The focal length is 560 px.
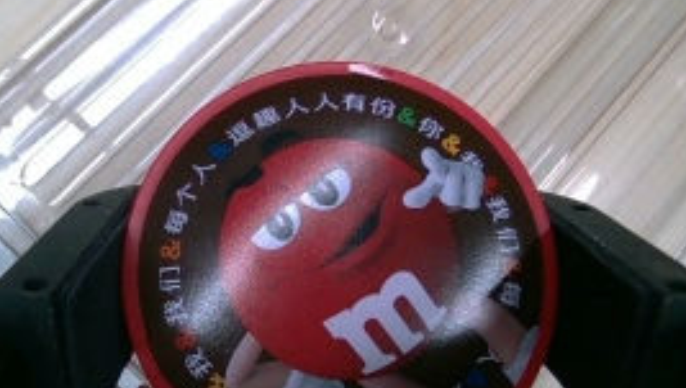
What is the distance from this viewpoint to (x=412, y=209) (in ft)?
0.239

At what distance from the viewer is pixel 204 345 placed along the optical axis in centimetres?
6.9

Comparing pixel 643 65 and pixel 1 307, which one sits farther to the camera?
pixel 643 65

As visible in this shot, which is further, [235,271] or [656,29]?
[656,29]

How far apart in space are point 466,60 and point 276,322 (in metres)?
0.151

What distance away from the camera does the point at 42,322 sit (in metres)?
0.062

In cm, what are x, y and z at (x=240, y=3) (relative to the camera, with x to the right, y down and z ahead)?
(-3.4, -6.2, 18.5)

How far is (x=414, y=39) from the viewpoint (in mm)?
195

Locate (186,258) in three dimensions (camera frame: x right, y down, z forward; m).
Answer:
(-0.020, 0.008, 0.071)

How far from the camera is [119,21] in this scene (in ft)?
0.576

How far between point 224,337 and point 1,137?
13.4cm

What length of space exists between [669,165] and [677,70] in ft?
0.117

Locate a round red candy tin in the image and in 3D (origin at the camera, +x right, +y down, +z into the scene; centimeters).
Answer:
(340, 271), at (0.0, 1.0, 7.1)

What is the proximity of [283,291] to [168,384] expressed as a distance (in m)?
0.019

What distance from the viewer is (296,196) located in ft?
0.234

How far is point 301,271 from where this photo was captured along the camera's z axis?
0.070m

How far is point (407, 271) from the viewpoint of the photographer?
0.072 metres

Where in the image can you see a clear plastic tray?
(571,34)
